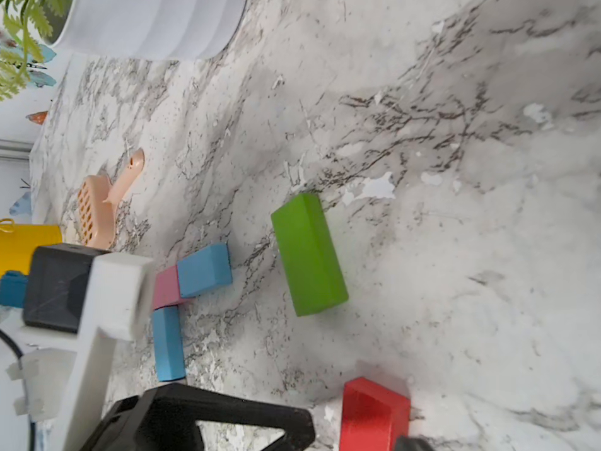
Can I get the width of the green block at <301, 229>?
Answer: My estimate is 3.1cm.
how long is the green block at <301, 229> actually, not in the image
Answer: It's about 6.1cm long.
What's the distance to the red block at <373, 405> from the camera position?
Answer: Estimated at 19.8cm.
camera to the green block at <301, 229> distance pls
Answer: Roughly 23.8cm from the viewpoint.
I'm wondering how far the red block at <373, 405> is from the green block at <301, 229>.
Answer: Around 9.1cm.
